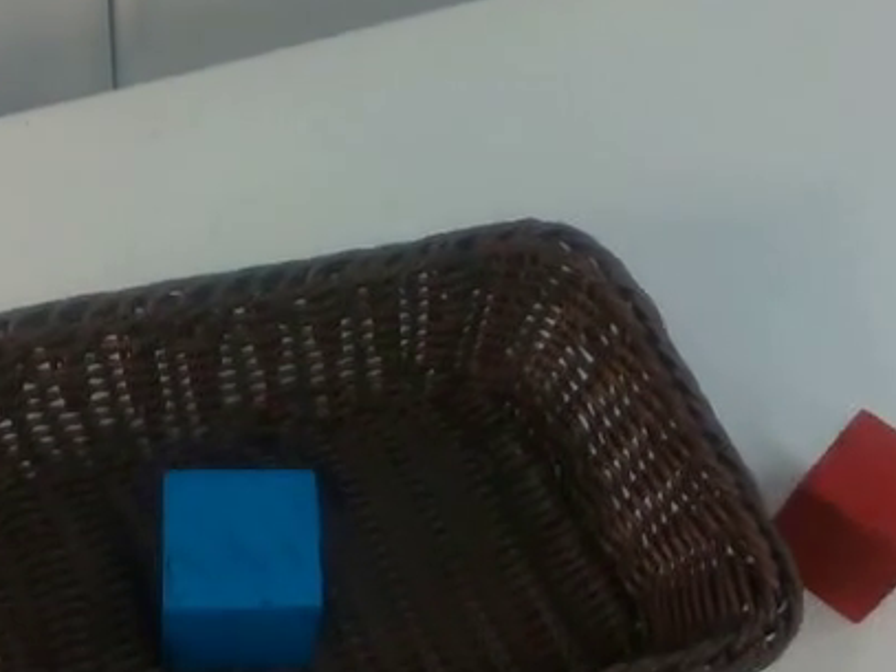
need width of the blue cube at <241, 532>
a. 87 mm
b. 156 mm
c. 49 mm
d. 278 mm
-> c
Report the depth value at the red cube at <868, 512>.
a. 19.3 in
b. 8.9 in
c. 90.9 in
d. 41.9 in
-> a
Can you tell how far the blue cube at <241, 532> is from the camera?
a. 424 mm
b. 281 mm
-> a
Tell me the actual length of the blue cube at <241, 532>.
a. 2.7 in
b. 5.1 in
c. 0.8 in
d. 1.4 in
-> a
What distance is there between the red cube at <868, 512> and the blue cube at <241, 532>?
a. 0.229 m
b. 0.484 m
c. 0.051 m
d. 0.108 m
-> a
